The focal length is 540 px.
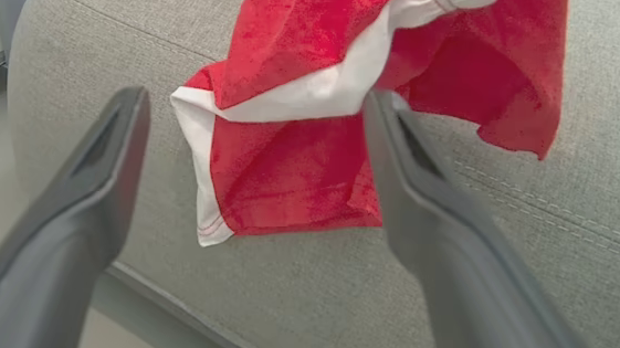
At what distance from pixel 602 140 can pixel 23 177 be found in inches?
17.16

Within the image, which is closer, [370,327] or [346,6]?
[346,6]

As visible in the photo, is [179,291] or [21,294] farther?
[179,291]

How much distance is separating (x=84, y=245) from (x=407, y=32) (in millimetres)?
141

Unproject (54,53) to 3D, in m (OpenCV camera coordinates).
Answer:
(-0.184, -0.085, 0.361)

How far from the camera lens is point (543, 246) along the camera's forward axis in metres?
0.303

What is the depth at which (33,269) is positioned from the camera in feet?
0.214

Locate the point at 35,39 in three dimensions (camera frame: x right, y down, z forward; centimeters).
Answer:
(-20.3, -9.8, 36.8)

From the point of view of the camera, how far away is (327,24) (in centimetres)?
18.1

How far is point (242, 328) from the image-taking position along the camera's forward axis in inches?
16.67

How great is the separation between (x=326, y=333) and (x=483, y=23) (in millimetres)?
249

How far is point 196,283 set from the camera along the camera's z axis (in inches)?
16.29

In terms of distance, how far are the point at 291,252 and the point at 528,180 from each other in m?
0.141

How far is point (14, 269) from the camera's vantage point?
65mm

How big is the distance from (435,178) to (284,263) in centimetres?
27.2

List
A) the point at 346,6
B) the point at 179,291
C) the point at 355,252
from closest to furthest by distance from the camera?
the point at 346,6 → the point at 355,252 → the point at 179,291

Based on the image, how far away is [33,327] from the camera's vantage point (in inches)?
2.43

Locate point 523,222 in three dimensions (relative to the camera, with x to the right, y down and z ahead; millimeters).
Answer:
(111, 24, 303)

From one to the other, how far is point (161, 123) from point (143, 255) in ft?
0.435

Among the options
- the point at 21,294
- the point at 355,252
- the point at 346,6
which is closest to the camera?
the point at 21,294

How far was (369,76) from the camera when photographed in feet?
0.597

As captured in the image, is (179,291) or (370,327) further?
(179,291)

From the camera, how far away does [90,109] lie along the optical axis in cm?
36.0
